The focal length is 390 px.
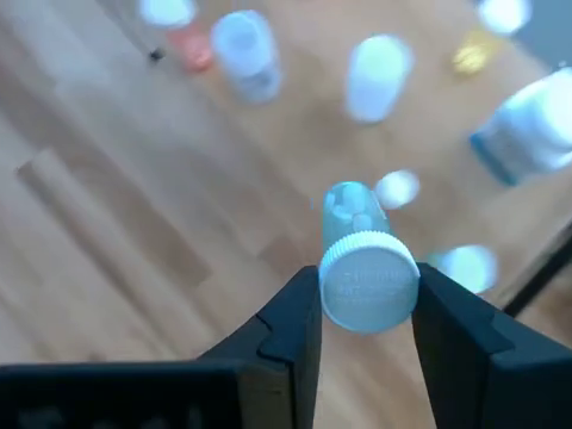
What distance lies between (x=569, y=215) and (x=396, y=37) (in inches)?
7.08

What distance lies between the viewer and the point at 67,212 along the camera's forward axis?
0.439 metres

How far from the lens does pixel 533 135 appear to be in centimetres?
19.0

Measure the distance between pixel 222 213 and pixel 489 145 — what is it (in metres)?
0.277

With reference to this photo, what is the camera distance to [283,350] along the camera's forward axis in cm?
6.2

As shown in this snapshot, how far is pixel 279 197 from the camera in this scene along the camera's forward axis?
0.422 metres

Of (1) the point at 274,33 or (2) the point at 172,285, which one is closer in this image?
(1) the point at 274,33

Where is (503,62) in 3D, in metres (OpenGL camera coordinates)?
(0.162, 0.113, -0.269)

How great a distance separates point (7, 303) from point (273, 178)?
0.305m

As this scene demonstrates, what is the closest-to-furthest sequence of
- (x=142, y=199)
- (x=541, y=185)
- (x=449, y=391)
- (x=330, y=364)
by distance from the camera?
(x=449, y=391) → (x=541, y=185) → (x=330, y=364) → (x=142, y=199)

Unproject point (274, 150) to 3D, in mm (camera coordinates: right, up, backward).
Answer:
(-7, 45, -276)

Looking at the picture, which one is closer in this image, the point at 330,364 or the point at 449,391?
the point at 449,391

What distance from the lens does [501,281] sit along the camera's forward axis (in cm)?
25.3

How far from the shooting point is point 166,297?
0.420 meters

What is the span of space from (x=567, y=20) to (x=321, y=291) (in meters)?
1.641

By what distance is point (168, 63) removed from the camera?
448mm

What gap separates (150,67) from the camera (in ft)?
1.475

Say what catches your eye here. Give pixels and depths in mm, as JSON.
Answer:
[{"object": "shelf", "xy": [109, 179], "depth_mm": 439}, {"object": "bottle", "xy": [366, 268], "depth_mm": 91}]
